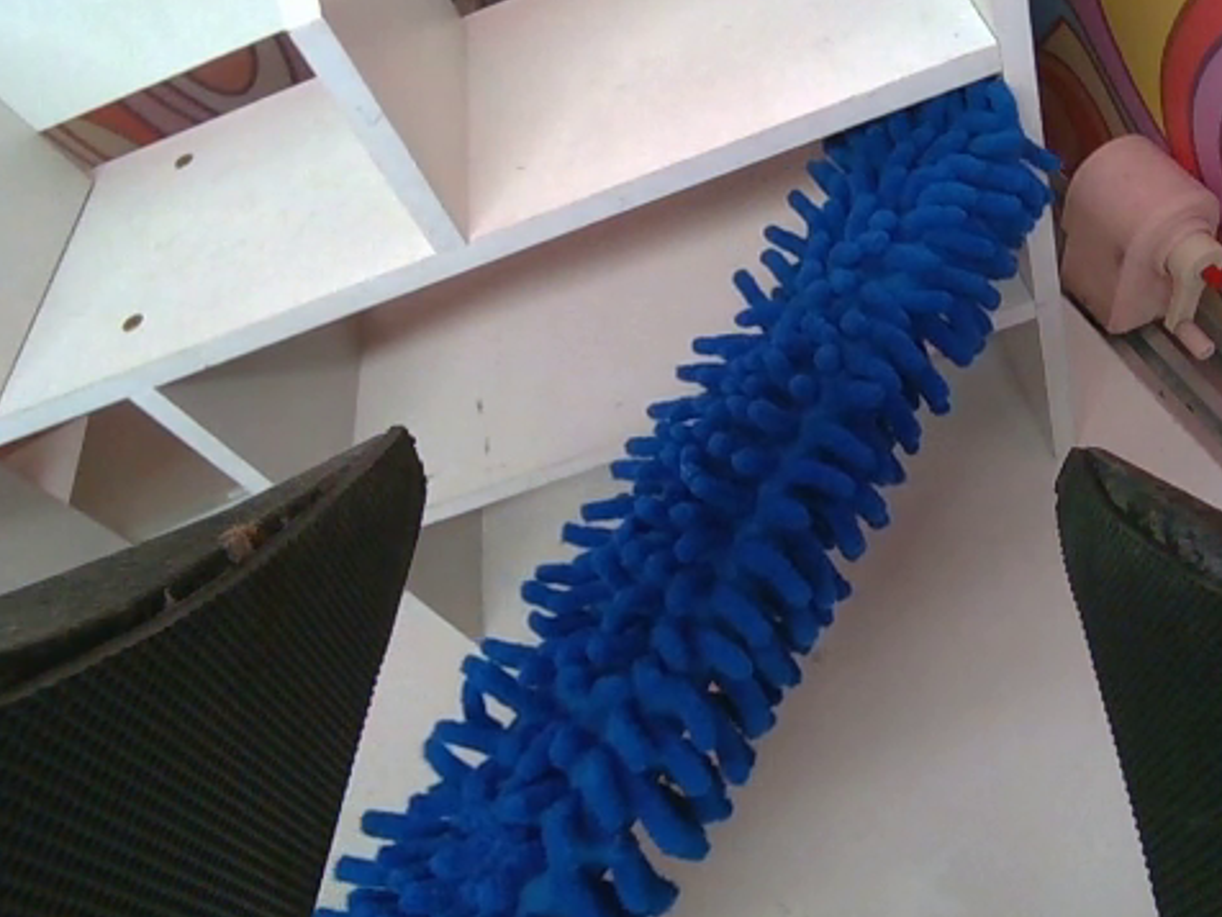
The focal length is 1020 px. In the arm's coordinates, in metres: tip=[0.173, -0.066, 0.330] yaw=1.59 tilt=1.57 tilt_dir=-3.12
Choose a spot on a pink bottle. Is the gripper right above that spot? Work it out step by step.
Pink bottle: pixel (1143, 250)
Spot straight below the gripper: (1003, 914)
Offset right in the picture ≈ 0.113 m
Offset up in the picture ≈ 0.273 m
Picture right, in the arm's axes = (cos(yaw), sin(yaw)) = (cos(1.59), sin(1.59)) = (-0.019, 1.000)
Picture up, in the arm's axes = (-sin(yaw), cos(yaw)) = (-1.000, -0.019)
Move = offset right · picture right + offset up · picture up = 0.113 · (-0.019, 1.000) + 0.273 · (-1.000, -0.019) = (-0.275, 0.108) m
New position = tip + move = (0.173, -0.066) + (-0.275, 0.108) = (-0.102, 0.042) m
Length of the move = √((-0.275)² + 0.108²) = 0.295 m
Lined up (within 0.02 m)? 0.295 ≥ 0.02, so no
